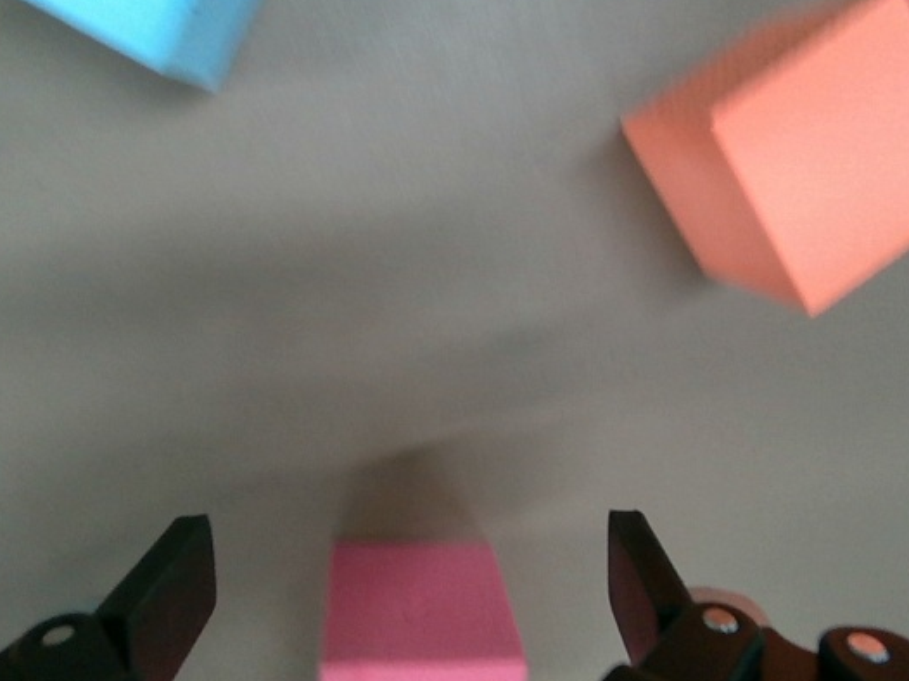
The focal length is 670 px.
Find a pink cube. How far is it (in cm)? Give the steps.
Pixel: (419, 614)
Edges: (325, 616), (514, 616)
Apparent size = 514 - 325 = 189 px
Real size ≈ 5.9 cm
Distance = focal length * real size / apparent size = 670 * 5.9 / 189 = 20.9 cm
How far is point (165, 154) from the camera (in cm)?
20.3
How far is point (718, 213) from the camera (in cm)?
19.1
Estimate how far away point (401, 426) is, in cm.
23.2
